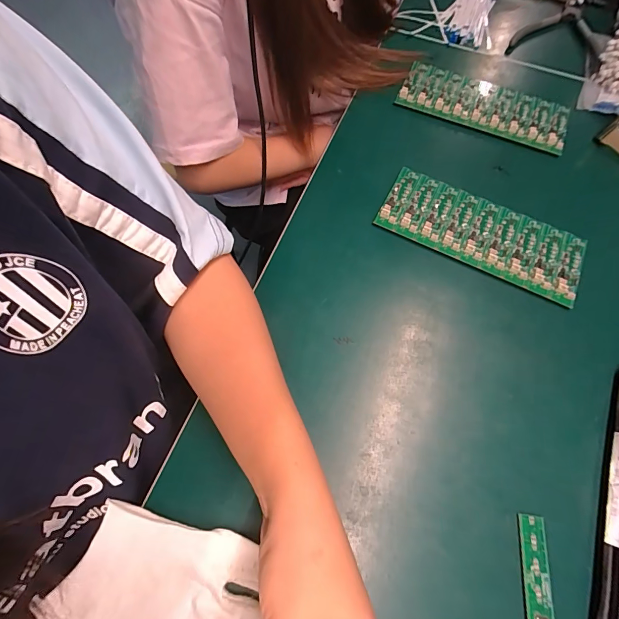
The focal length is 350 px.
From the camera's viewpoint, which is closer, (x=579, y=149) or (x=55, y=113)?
(x=55, y=113)

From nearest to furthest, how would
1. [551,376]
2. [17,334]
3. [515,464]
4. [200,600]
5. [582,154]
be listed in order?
[17,334] < [200,600] < [515,464] < [551,376] < [582,154]

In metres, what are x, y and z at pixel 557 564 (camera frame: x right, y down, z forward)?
(0.170, 0.176, 0.243)

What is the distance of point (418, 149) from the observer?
1.266 ft

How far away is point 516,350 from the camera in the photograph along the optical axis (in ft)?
1.01

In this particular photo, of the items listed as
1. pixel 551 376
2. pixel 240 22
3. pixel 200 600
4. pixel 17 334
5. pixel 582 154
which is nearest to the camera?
pixel 17 334

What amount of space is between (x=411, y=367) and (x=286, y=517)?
160 millimetres

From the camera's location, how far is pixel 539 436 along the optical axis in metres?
0.28

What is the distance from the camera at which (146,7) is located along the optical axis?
1.001 feet

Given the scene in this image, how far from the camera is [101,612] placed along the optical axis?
0.735 ft

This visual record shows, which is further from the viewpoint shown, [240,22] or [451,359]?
[240,22]

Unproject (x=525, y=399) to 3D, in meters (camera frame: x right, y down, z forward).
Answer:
(0.178, 0.075, 0.292)

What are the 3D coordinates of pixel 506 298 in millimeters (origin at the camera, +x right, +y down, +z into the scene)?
(182, -10, 325)

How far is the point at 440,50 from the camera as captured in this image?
0.47 metres

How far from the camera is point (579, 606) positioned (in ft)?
0.77

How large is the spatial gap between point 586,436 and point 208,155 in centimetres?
44.6

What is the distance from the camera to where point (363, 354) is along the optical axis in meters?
0.30

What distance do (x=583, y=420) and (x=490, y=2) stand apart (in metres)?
0.60

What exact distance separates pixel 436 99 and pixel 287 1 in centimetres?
19.5

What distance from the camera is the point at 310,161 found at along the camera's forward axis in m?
0.49

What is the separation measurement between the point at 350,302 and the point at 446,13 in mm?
477

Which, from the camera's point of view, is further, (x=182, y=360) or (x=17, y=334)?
(x=182, y=360)

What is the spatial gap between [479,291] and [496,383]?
0.09 m
